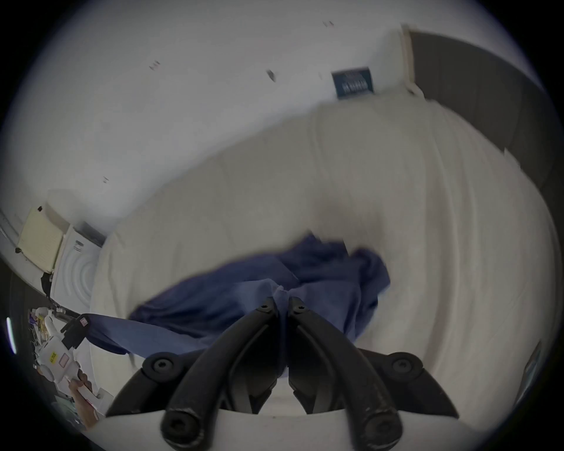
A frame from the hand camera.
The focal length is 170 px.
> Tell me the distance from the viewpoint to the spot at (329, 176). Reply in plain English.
About 11.5 inches.
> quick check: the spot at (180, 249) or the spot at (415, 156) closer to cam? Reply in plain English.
The closer one is the spot at (415, 156).
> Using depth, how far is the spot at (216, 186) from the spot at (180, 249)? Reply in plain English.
7.4 inches or so.
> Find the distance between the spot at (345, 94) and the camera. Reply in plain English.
That's 19.4 inches.
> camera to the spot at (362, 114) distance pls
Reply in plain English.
Depth: 14.4 inches.
